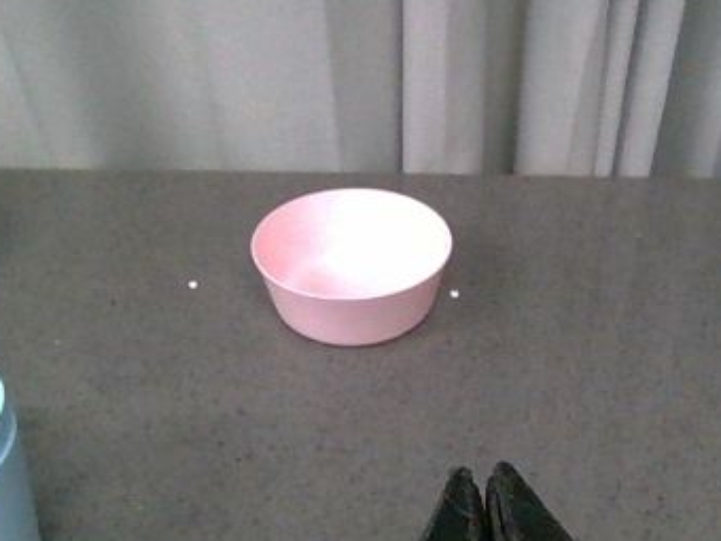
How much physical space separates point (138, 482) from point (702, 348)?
0.326 metres

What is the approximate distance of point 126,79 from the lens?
67.7 cm

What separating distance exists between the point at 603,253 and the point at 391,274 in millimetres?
152

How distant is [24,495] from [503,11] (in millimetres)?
458

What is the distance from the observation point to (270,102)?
0.667 metres

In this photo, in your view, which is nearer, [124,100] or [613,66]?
[613,66]

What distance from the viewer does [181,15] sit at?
2.089 ft

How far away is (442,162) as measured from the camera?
0.671 meters

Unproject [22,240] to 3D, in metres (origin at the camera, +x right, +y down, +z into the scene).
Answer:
(-0.238, -0.021, 0.611)

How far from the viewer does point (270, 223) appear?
54.1 cm

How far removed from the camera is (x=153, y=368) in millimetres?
490

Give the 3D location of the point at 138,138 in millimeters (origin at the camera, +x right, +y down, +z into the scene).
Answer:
(-180, -107, 706)

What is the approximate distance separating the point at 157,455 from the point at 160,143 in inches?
13.50

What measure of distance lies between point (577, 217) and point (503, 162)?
9.6 cm

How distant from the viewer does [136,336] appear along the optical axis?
0.516 metres

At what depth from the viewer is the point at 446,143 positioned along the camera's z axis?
2.163 feet

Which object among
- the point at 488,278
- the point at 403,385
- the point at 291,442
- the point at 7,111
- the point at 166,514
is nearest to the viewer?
the point at 166,514

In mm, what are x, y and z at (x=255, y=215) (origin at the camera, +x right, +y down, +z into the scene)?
(-77, -41, 637)

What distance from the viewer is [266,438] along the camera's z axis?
1.446ft

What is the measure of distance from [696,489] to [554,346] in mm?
124

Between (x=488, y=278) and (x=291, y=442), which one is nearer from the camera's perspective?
(x=291, y=442)

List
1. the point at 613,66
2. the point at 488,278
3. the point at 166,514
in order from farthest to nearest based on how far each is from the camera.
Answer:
the point at 613,66, the point at 488,278, the point at 166,514
